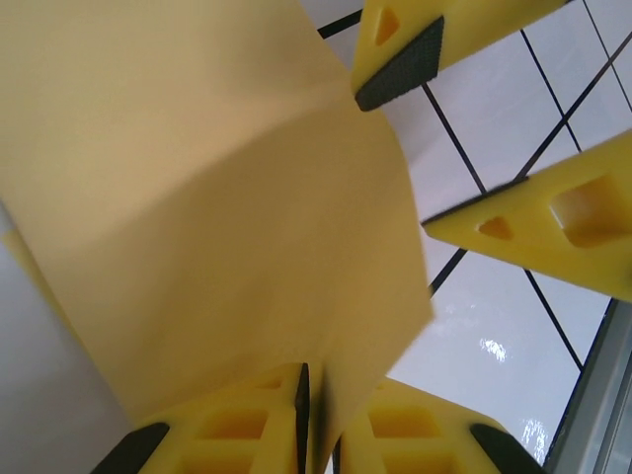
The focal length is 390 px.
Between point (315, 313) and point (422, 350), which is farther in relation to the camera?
point (422, 350)

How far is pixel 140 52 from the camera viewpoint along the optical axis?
0.10 meters

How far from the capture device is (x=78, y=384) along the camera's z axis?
3.41 inches

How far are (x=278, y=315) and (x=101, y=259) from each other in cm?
4.9

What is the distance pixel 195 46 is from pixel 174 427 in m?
0.10

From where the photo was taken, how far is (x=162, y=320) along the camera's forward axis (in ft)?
0.32

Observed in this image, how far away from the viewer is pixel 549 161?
21.2 centimetres

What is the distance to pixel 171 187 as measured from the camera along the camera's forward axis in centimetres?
10.3

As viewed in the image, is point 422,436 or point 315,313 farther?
point 315,313

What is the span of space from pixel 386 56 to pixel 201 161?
0.06m

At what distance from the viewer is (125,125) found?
0.327 feet

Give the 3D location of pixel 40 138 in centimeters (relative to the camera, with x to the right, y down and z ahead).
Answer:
(-6.3, -2.3, 8.9)

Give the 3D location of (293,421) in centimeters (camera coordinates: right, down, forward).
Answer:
(-0.3, 3.0, 6.5)

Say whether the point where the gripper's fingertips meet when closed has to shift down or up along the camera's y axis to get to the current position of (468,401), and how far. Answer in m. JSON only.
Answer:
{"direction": "down", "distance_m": 0.029}

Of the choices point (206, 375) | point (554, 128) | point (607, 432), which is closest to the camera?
point (206, 375)

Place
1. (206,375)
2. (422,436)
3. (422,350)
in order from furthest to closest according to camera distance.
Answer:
(422,350), (206,375), (422,436)

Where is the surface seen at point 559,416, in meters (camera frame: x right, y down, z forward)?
(0.115, 0.083, 0.181)

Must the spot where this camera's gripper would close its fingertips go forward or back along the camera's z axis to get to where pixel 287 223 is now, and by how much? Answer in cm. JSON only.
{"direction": "forward", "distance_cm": 2.6}

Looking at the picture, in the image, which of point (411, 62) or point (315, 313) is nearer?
point (411, 62)

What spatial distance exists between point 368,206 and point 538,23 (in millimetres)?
186

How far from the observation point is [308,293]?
0.12 metres

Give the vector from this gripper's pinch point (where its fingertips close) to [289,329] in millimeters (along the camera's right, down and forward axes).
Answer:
(-9, -8, 21)

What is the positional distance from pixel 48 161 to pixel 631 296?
0.12 metres

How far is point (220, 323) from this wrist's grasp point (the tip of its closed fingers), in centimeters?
3.1

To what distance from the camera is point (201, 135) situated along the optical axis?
0.11 m

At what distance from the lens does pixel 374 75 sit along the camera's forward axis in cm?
7.9

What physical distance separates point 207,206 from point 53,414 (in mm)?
59
